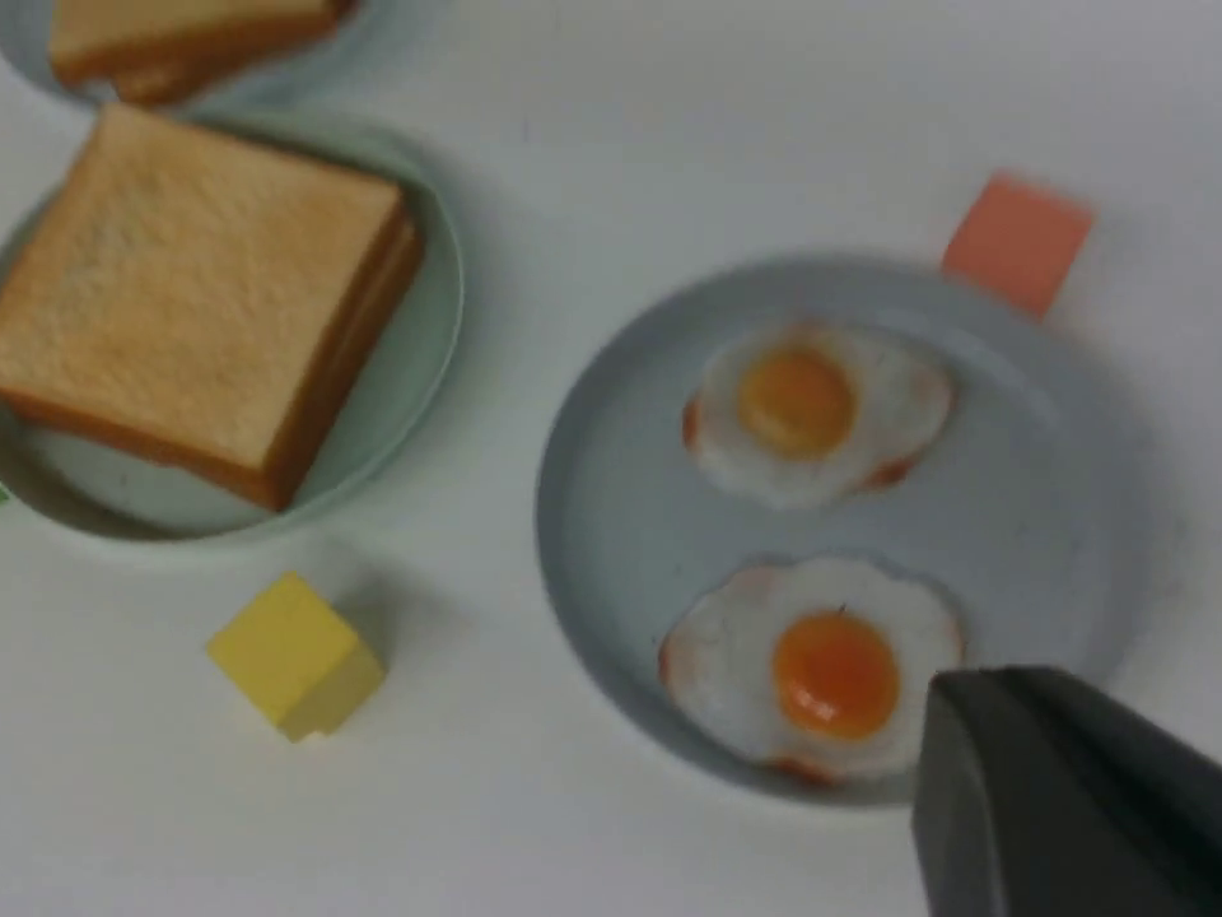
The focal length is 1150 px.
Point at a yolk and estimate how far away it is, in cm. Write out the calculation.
Pixel: (834, 670)
Edges: (822, 613), (850, 739)
Apparent span = √((850 − 822)² + (739 − 613)²) = 129 px
True span ≈ 3.8 cm
Distance = focal length × true span ÷ apparent span = 1150 × 3.8 ÷ 129 = 33.9 cm
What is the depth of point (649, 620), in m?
0.367
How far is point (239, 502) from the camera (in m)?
0.405
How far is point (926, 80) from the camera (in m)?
0.458
